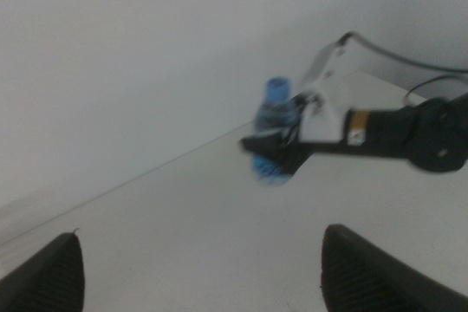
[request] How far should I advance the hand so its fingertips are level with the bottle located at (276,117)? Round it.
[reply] 38 cm
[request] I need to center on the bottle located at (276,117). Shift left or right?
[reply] right
